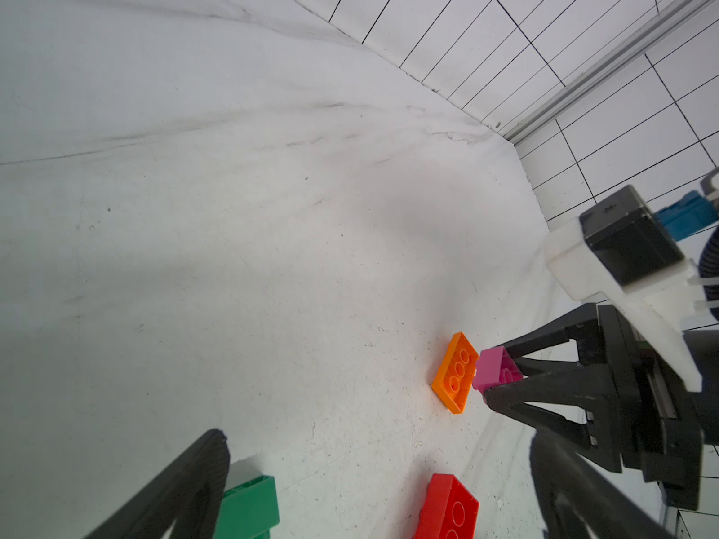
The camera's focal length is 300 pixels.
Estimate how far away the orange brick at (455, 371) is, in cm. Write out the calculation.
Actual size: about 6.5 cm
Opposite edges: (445, 406), (466, 338)
Size in pixels = sqrt((466 - 445)^2 + (406 - 338)^2) = 71 px
Depth = focal length * actual size / size in pixels = 300 * 6.5 / 71 = 27.5 cm
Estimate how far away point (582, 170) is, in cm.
64.2
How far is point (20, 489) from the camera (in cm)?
10.9
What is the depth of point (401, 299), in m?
0.273
